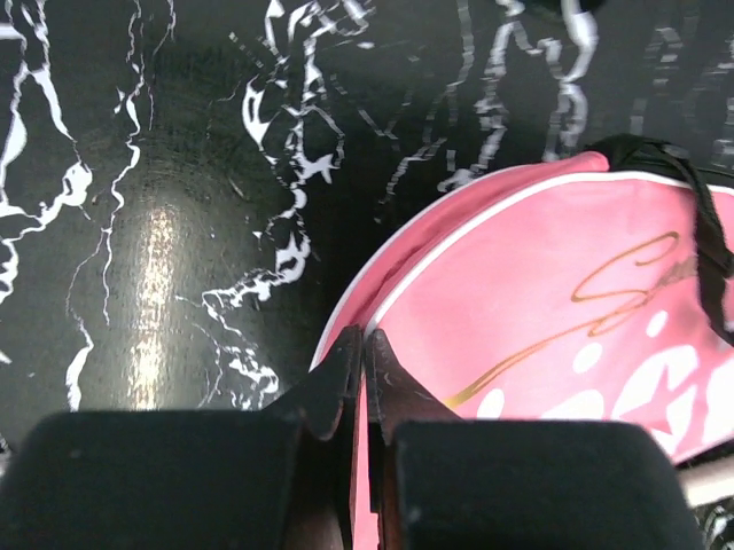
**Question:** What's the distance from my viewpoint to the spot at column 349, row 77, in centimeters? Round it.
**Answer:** 22 cm

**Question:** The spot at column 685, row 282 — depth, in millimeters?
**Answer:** 238 mm

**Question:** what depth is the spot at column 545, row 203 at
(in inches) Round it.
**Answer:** 7 in

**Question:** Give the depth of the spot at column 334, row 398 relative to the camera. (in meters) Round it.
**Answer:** 0.09 m

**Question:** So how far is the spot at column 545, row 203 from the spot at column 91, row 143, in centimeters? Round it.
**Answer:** 20 cm

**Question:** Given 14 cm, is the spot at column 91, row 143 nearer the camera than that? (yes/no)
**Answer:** No

